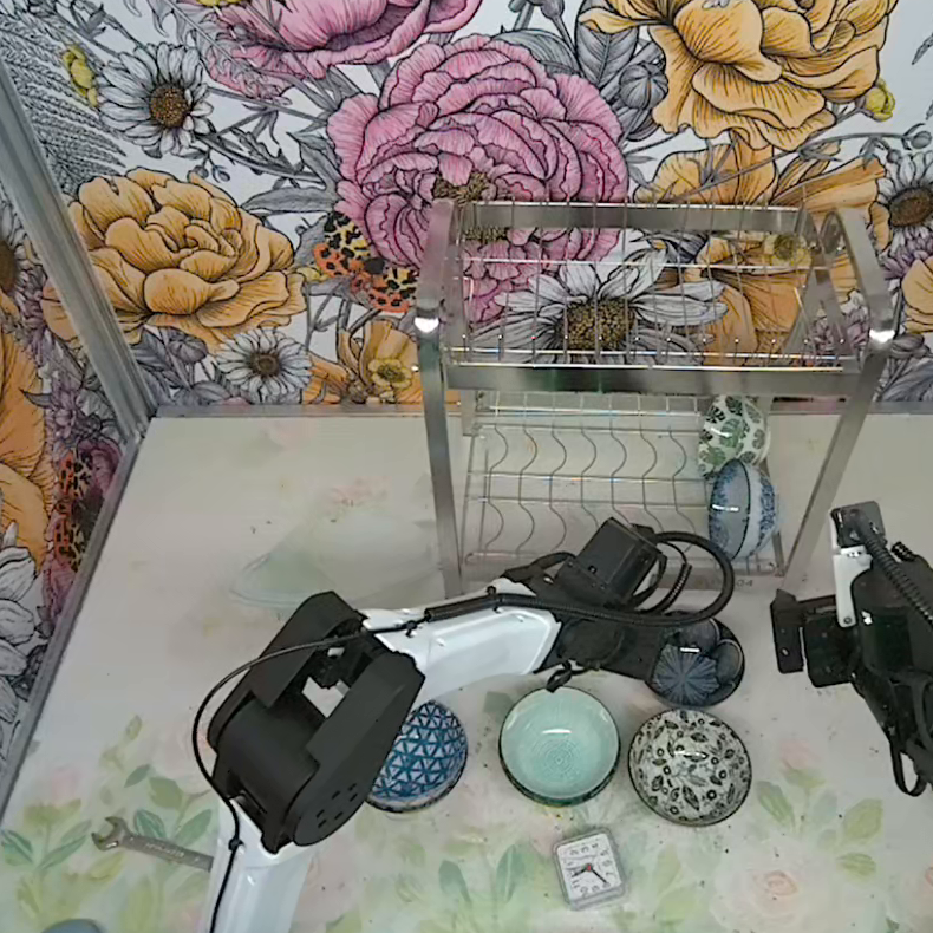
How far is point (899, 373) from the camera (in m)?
1.245
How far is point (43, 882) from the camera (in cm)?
83.3
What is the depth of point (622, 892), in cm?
82.4
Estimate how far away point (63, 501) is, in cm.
107.1
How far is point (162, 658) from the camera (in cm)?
97.4
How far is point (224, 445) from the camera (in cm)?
119.5
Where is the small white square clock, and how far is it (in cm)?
(591, 870), 82.6 cm
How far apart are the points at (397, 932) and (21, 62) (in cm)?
91.9
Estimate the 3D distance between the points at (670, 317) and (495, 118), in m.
0.337
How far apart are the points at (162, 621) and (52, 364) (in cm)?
33.2
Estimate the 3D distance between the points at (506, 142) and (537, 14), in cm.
13.3
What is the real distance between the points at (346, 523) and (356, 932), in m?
0.471
